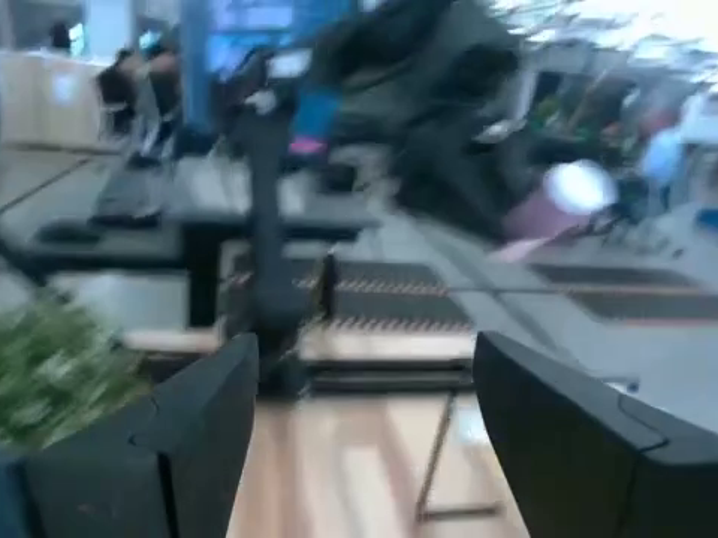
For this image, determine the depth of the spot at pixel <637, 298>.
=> 385.2 centimetres.
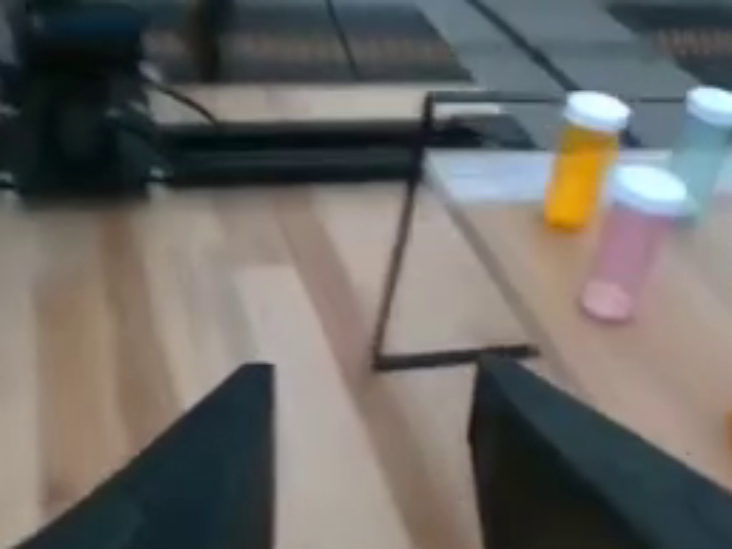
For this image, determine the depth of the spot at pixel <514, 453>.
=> 8.8 centimetres.
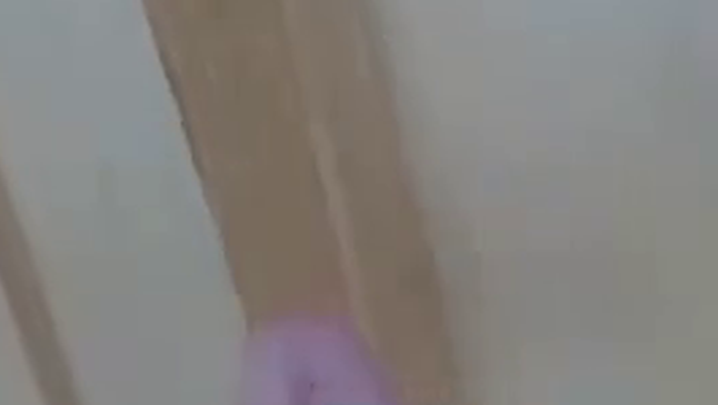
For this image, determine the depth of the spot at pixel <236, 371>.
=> 16.3 centimetres.
